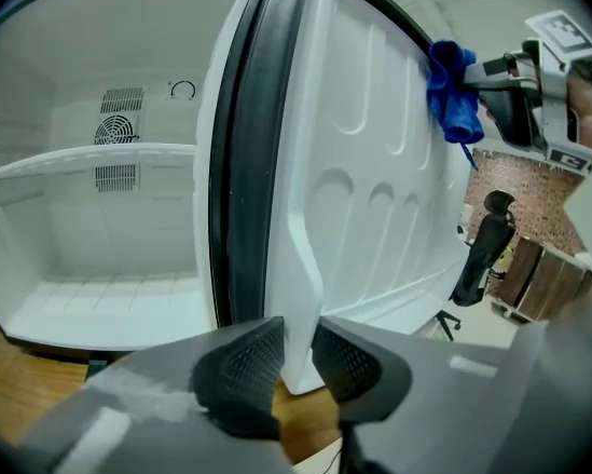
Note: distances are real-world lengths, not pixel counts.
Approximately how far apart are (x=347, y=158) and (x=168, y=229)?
1.135 feet

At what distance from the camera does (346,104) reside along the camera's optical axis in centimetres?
9.8

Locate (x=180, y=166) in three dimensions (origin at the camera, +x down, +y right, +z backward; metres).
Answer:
(-0.133, -0.218, -0.255)

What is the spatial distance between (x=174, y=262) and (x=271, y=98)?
0.364 metres

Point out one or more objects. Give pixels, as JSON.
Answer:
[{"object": "white door lip", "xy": [299, 311]}]

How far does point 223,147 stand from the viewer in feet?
0.262

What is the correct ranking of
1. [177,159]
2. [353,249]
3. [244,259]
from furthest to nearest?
[177,159] > [353,249] > [244,259]

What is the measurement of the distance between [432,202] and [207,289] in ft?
0.954

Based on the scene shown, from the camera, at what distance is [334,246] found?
0.138 metres

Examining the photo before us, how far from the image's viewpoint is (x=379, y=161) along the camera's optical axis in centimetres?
12.5

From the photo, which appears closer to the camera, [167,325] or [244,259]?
[244,259]

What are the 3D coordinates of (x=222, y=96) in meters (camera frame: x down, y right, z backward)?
(-0.079, -0.041, -0.070)

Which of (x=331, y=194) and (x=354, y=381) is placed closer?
(x=354, y=381)

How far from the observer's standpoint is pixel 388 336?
6.8cm

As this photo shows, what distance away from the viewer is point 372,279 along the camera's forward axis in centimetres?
17.7

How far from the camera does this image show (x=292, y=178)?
0.085 m

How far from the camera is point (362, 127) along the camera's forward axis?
109mm

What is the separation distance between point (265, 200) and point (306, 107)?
57mm
